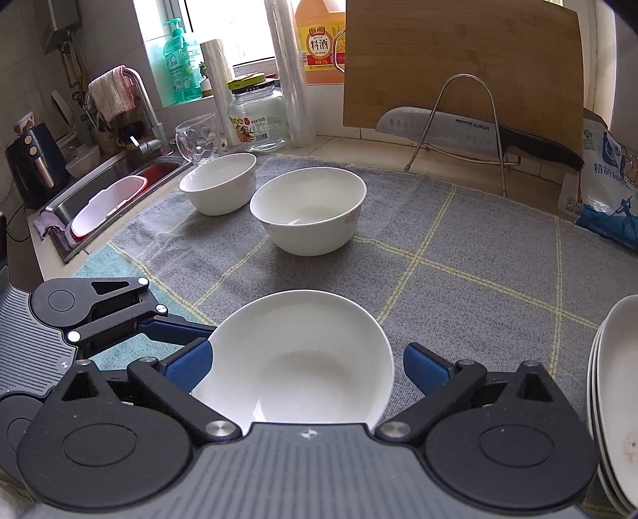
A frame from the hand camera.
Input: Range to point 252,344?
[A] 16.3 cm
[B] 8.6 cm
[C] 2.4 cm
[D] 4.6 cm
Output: A
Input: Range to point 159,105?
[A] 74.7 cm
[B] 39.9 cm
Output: A
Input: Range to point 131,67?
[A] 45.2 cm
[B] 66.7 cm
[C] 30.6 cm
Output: B
